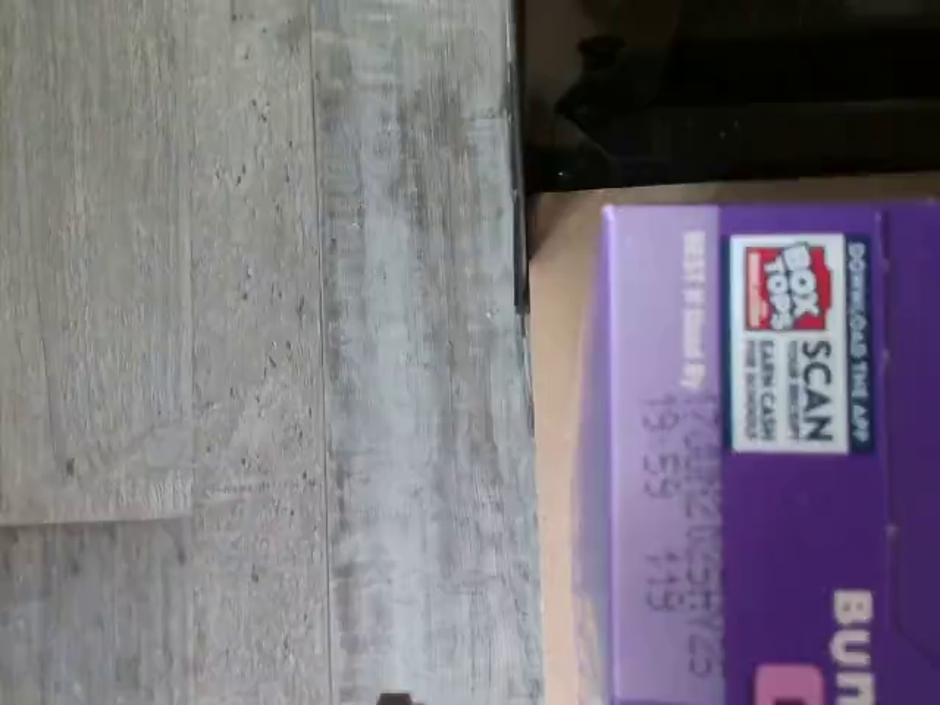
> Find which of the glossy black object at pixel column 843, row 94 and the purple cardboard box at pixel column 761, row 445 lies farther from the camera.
The glossy black object.
